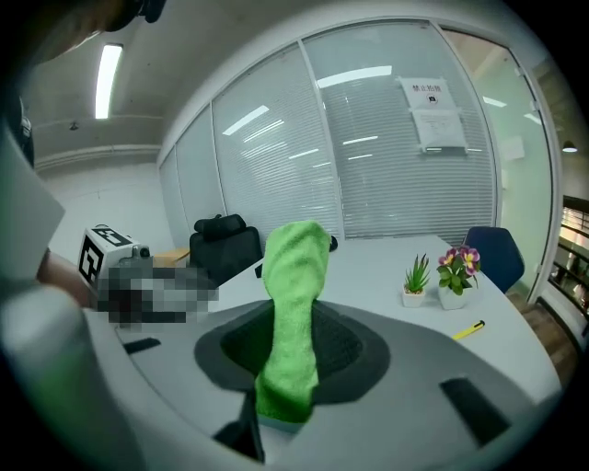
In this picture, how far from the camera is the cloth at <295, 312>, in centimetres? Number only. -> 9.2
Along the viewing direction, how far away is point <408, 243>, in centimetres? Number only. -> 59.6
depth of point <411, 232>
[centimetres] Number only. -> 67.1
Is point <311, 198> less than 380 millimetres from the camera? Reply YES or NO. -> NO
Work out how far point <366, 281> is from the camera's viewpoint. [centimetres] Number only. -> 40.6
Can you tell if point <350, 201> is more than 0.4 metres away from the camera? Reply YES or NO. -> YES
